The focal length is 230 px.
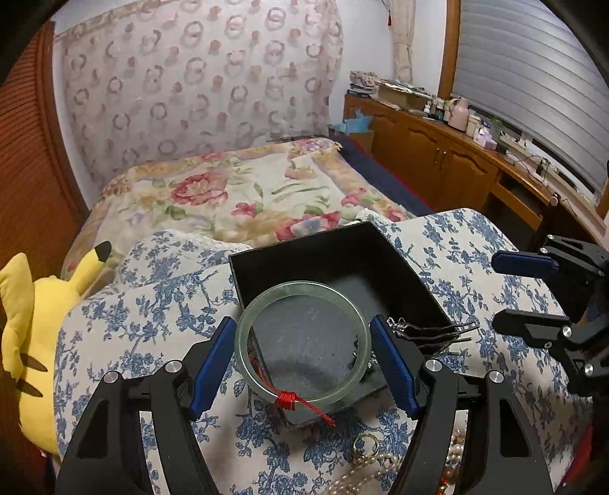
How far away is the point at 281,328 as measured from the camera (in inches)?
7.44

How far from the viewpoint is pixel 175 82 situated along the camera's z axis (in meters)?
1.149

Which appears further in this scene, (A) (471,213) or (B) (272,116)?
(B) (272,116)

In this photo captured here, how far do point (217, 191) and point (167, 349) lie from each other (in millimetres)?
810

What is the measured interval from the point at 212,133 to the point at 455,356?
6.529ft

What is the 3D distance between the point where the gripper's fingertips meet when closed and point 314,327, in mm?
64

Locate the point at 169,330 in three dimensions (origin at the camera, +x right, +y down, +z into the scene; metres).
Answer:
(-0.124, 0.065, 0.182)

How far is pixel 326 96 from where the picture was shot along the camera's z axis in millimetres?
1677

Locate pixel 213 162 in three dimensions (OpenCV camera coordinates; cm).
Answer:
(-45.8, -48.9, 104.9)

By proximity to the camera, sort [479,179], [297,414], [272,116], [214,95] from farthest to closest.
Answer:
1. [272,116]
2. [214,95]
3. [479,179]
4. [297,414]

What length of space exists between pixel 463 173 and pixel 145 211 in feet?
5.220

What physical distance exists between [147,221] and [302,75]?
1.654m

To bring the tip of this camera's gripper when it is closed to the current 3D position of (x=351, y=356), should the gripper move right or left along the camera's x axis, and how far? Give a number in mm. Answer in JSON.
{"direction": "right", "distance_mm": 38}

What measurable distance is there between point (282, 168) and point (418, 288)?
97.6 cm

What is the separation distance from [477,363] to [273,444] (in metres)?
0.195

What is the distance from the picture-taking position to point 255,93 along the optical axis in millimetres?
1487

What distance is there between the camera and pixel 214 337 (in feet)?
0.310

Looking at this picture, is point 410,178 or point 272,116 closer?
point 410,178

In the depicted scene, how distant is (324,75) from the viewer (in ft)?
4.978

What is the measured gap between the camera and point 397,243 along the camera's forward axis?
0.269 m

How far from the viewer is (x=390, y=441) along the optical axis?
0.127 metres

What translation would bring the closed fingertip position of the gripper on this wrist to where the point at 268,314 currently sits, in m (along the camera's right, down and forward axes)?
(-0.031, 0.013, 0.067)

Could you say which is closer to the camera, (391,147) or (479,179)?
(479,179)

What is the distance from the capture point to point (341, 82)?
1.666 metres

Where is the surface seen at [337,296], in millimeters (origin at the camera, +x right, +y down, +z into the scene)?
(19, 21, 133)

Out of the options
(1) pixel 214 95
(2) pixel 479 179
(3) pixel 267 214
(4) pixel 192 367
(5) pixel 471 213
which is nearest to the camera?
(4) pixel 192 367

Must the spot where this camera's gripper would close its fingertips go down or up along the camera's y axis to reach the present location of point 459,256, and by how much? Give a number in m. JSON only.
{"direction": "up", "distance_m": 0.039}
